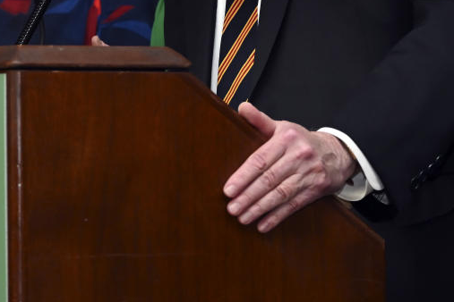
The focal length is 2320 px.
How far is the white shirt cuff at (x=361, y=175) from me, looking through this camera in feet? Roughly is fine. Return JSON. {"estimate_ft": 7}
